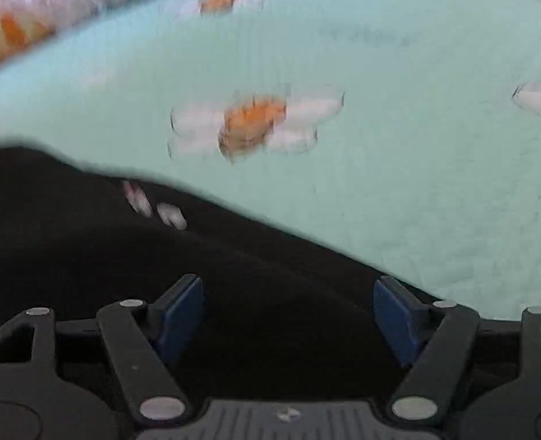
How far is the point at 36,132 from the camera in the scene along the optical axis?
382 millimetres

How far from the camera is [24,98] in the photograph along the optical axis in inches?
17.90

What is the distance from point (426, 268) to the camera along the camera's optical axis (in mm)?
213

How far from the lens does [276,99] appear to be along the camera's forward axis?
1.211ft

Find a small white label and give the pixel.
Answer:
(172, 216)

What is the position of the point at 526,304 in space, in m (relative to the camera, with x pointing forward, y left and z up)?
(0.185, -0.127, -0.045)

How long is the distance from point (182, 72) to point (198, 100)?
74 mm

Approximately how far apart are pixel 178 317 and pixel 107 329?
0.089 feet

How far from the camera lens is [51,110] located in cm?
41.4

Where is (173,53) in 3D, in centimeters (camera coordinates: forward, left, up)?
(48.9, 12.1, 20.2)

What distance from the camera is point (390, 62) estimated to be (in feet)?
1.320

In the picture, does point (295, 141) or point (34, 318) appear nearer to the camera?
point (34, 318)

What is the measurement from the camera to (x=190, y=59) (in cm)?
46.5

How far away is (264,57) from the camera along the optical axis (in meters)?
0.445

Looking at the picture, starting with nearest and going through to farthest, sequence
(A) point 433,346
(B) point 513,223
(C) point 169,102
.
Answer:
(A) point 433,346 < (B) point 513,223 < (C) point 169,102

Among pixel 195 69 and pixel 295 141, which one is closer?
pixel 295 141

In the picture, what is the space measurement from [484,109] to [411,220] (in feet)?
0.511

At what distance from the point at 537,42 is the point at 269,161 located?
0.392 m
